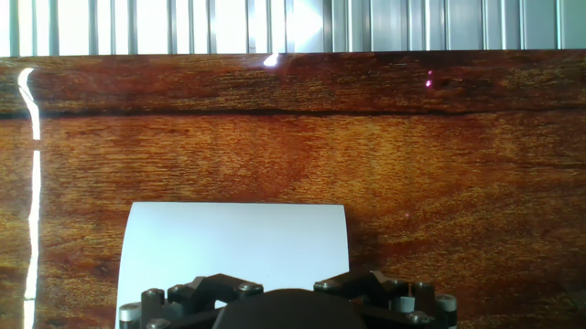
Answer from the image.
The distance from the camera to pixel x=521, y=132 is 424 mm.
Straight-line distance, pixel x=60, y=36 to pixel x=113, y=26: 54 mm.
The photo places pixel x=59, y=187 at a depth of 416 mm.
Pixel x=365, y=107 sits 421 mm from the camera.
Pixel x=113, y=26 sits 418 mm from the camera.
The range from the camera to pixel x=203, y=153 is 418 mm.
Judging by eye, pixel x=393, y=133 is 421 mm from the camera.
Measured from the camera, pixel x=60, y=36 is 417 mm away.
